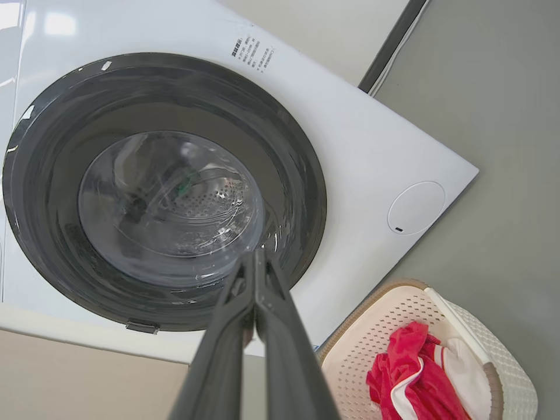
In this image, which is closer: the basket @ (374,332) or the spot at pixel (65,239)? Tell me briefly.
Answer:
The spot at pixel (65,239).
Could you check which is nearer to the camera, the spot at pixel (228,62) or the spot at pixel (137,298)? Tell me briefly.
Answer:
Should be the spot at pixel (228,62).
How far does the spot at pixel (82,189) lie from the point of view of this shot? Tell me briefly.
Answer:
15.9 inches.
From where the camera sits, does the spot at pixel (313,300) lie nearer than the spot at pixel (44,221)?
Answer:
nope
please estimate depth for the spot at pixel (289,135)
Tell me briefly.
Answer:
It's about 15.9 inches away.
